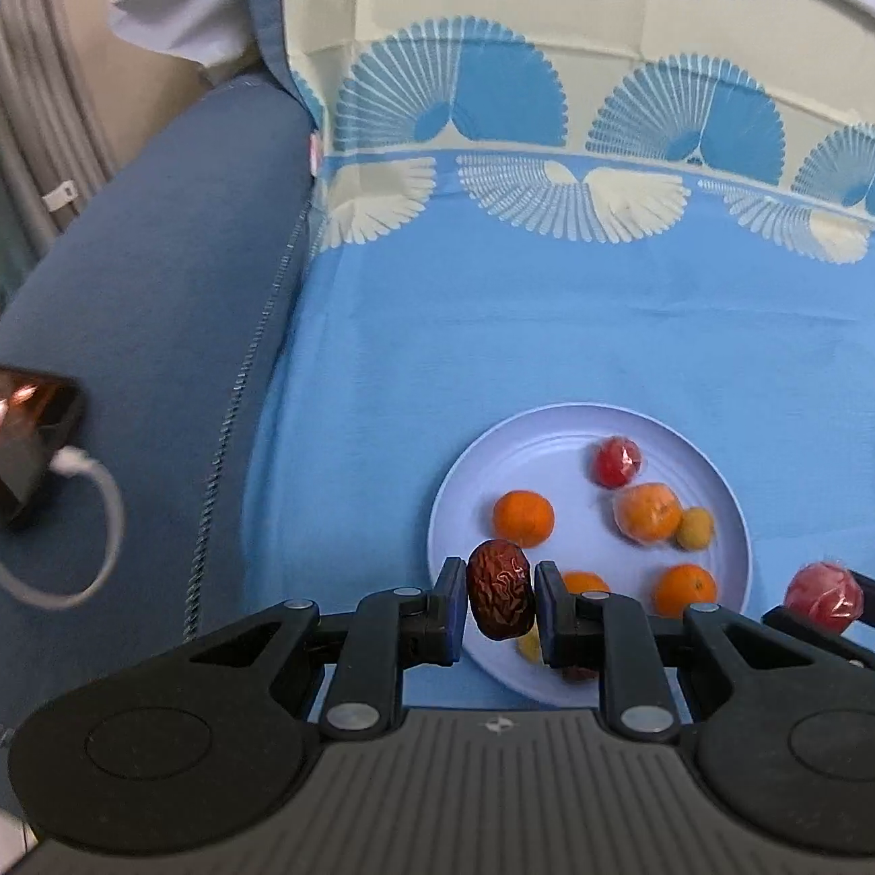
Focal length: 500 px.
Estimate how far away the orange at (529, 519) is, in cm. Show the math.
Physical span ≈ 3.5 cm
Opposite edges: (493, 519), (554, 519)
Apparent span = 554 − 493 = 61 px
Distance from the camera = focal length × physical span ÷ apparent span = 500 × 3.5 ÷ 61 = 28.7 cm
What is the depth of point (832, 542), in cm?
30.6
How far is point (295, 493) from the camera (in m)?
0.315
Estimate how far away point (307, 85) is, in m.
0.414
